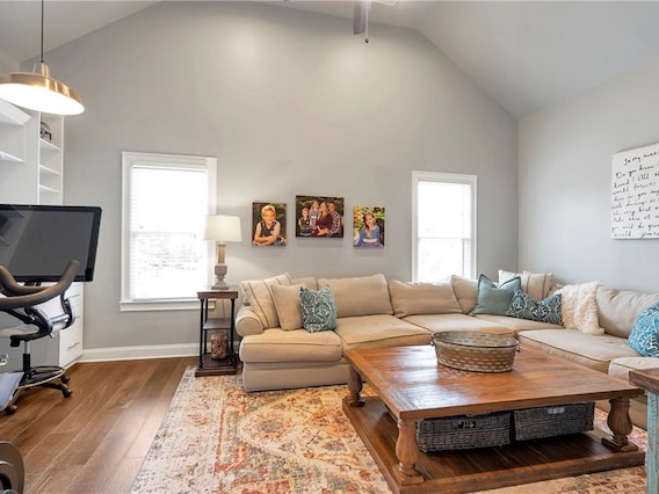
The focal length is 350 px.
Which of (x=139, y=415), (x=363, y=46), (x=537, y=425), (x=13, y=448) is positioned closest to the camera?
(x=13, y=448)

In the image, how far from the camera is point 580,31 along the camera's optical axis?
3506 millimetres

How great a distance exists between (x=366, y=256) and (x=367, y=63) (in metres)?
2.41

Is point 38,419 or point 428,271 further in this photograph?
point 428,271

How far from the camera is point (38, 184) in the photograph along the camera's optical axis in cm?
311

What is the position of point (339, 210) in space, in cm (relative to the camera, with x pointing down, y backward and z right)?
(-44, -427, 11)

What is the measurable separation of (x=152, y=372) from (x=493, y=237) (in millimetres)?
4409

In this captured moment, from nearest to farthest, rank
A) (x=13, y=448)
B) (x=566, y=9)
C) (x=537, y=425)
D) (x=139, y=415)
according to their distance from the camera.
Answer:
(x=13, y=448), (x=537, y=425), (x=139, y=415), (x=566, y=9)

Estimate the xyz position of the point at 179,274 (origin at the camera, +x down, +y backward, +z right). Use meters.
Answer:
(0.30, -3.87, -1.67)

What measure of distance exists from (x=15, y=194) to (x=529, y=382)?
4221 mm

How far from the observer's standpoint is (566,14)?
344 centimetres

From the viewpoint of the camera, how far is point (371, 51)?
4400 millimetres

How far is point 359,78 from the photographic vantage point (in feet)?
14.3

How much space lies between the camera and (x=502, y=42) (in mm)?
4056

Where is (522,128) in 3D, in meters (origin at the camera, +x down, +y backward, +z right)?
(-1.63, -4.89, 2.64)

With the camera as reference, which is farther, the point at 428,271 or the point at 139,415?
the point at 428,271

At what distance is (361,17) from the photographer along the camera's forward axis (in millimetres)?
2733

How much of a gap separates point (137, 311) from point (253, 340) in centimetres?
167

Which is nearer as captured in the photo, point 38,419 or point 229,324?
point 38,419

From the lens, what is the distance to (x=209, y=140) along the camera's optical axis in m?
3.93

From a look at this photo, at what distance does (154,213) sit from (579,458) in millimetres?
4065

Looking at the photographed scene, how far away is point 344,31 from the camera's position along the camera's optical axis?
4298 mm

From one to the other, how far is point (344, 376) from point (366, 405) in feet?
1.73
